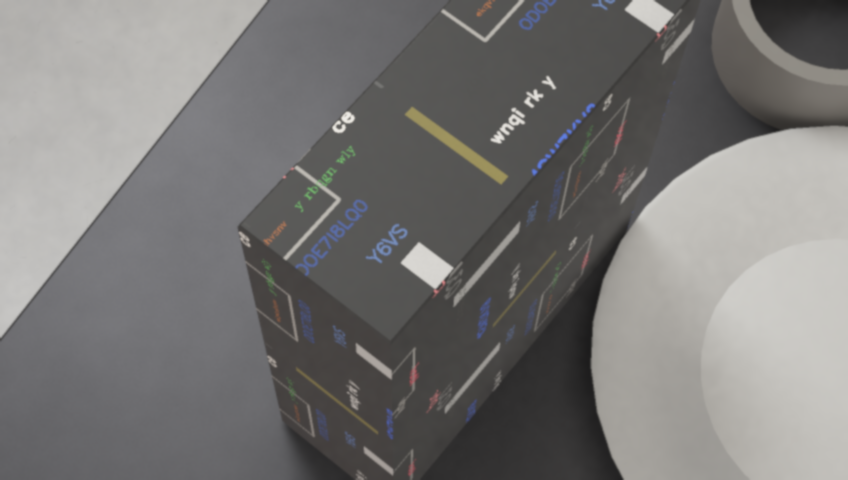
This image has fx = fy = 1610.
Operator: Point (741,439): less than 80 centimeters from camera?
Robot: Yes.
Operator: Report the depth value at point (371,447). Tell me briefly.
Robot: Depth: 60.2 centimeters.
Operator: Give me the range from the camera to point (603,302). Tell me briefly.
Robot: About 68.2 centimeters from the camera.
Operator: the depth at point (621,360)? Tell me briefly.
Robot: About 67.5 centimeters from the camera.
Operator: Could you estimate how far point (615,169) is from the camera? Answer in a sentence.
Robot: The camera is 60.3 centimeters from point (615,169).
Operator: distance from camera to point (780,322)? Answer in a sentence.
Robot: I'd estimate 69.6 centimeters.
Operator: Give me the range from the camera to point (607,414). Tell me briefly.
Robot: Approximately 66.3 centimeters.
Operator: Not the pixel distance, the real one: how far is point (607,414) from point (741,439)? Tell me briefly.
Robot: About 6.0 centimeters apart.
